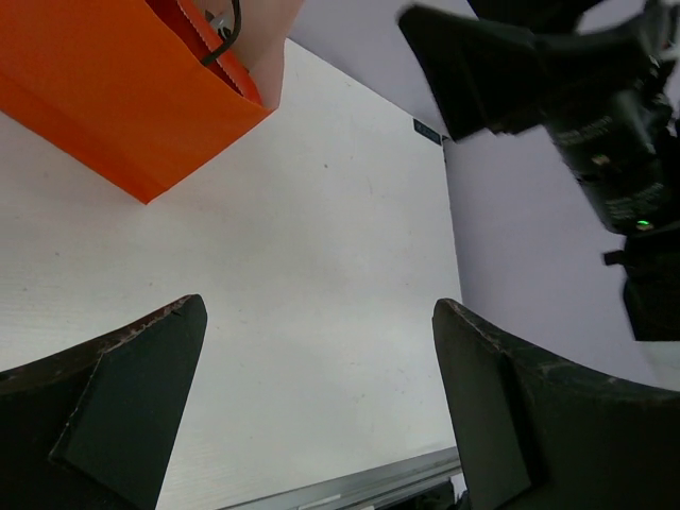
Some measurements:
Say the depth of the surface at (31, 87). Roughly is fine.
Its depth is about 36 centimeters.
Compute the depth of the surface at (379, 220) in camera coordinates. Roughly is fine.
Around 78 centimeters.
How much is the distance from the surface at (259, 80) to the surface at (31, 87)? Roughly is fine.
Best guess: 21 centimeters.
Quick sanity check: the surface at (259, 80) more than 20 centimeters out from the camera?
Yes
